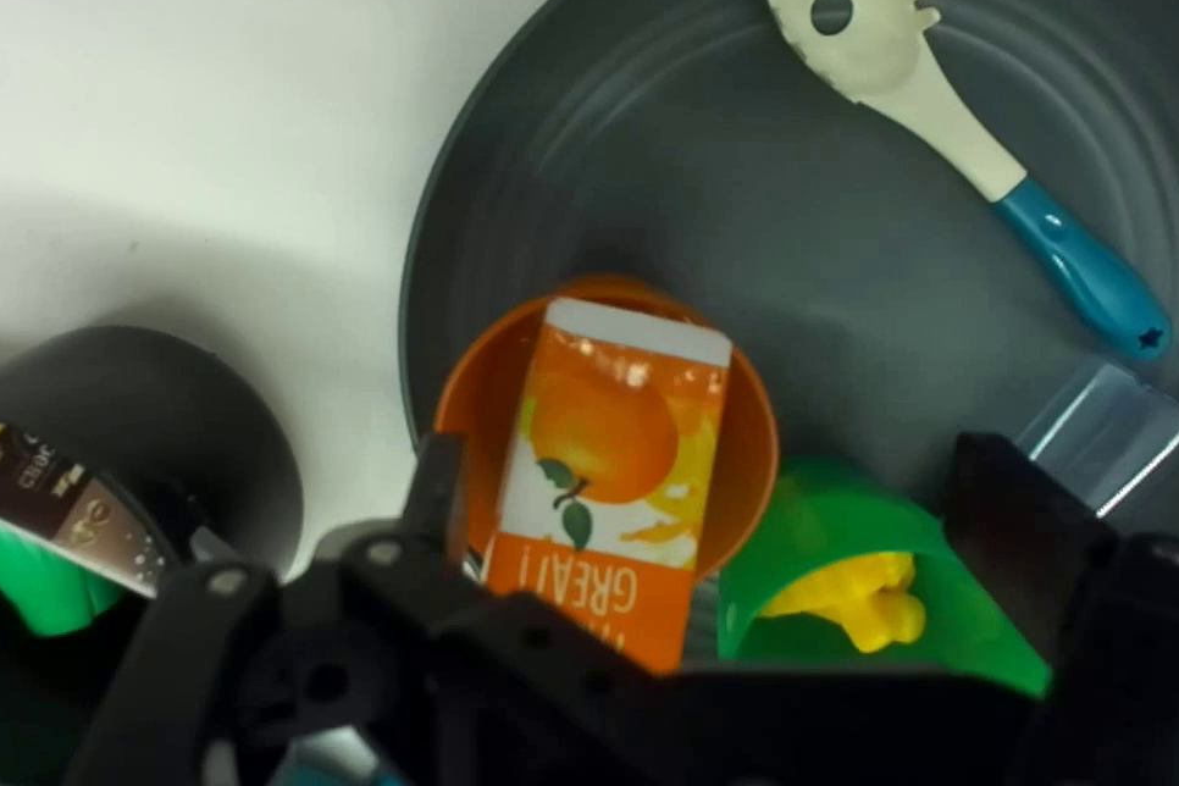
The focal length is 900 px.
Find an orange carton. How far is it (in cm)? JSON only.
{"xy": [605, 479], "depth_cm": 18.1}
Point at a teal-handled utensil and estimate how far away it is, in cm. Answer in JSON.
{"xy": [861, 45], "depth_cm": 24.4}
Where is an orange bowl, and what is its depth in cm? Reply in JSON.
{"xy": [481, 393], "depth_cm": 21.2}
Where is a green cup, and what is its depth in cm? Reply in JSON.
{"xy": [834, 519], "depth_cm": 22.7}
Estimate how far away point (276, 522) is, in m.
0.265
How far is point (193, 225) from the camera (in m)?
0.281
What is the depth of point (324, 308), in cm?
28.7
